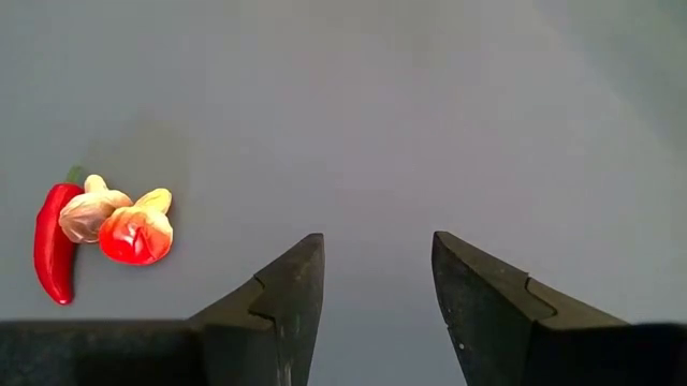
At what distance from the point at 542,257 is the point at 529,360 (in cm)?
9.8

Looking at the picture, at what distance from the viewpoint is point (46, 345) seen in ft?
0.112

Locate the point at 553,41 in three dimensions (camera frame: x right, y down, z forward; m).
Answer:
(0.111, -0.080, 0.183)

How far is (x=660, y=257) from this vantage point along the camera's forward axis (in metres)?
0.140

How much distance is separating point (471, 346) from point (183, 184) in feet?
0.479

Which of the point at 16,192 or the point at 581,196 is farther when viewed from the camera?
the point at 16,192

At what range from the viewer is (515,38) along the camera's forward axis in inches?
7.30

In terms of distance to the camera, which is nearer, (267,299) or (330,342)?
(267,299)

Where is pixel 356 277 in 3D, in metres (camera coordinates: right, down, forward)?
(0.006, 0.036, 0.148)

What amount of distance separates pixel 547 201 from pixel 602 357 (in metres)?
0.122

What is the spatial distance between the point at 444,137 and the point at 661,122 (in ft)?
0.329

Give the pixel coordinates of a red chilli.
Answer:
(53, 246)

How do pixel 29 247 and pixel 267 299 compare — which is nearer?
pixel 267 299

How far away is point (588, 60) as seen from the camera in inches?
6.96

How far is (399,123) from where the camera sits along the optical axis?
17.2cm

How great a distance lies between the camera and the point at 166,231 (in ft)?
0.493

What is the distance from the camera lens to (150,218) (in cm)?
14.6

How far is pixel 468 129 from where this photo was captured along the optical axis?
168mm
